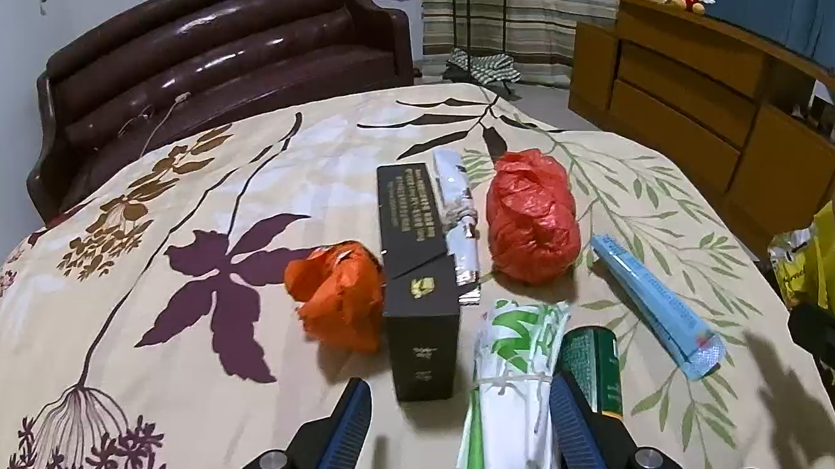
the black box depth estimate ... 5 inches
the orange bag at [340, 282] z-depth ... 5 inches
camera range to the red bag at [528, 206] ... 7 inches
